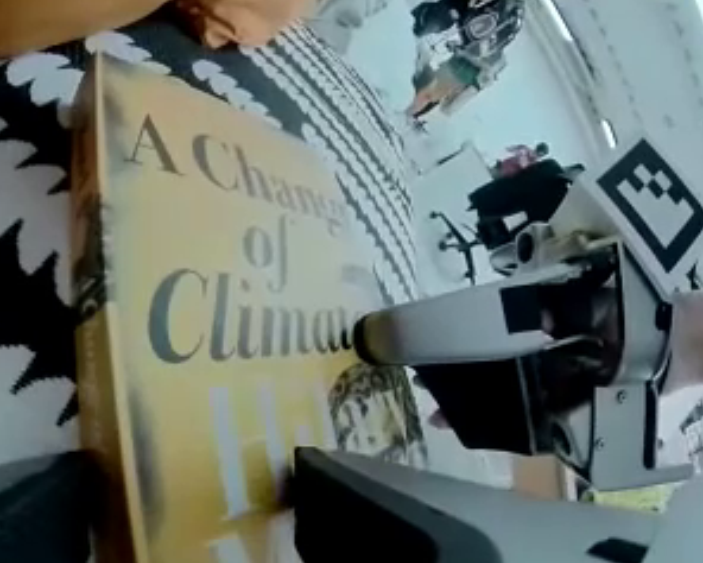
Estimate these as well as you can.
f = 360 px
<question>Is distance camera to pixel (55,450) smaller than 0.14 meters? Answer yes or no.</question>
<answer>Yes</answer>
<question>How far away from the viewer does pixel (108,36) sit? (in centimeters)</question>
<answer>16.1 centimeters</answer>
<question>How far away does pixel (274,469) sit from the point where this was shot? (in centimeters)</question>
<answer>9.7 centimeters</answer>
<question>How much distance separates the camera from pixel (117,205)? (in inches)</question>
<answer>3.2 inches</answer>
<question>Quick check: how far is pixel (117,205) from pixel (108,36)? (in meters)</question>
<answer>0.174 meters</answer>
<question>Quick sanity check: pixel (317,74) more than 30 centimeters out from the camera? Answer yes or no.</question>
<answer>Yes</answer>
